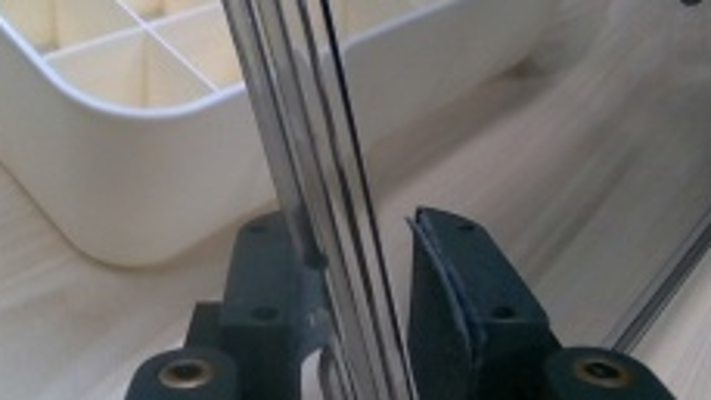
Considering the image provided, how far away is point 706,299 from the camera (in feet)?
0.990

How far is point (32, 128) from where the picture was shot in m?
0.192

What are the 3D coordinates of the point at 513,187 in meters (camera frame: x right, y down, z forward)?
(0.070, -0.005, 0.312)

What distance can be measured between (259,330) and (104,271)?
164 mm

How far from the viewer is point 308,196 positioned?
0.080 metres

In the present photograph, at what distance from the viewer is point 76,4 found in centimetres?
25.8

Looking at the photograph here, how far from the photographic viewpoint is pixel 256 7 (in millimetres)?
73

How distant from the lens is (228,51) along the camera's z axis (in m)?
0.275

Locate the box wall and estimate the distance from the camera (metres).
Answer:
(100,190), 0.188 metres

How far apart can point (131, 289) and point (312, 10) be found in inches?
6.66

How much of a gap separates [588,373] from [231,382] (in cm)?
3.8

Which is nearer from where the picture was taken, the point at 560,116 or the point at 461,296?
the point at 461,296

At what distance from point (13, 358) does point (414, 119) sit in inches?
7.80

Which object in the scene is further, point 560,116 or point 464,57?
point 560,116

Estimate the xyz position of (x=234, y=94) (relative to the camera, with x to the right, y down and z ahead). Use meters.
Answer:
(-0.033, -0.028, 0.181)

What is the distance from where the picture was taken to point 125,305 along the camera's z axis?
21.4 centimetres

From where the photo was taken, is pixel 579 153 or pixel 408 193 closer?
pixel 408 193

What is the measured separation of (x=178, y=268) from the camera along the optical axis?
0.755 ft
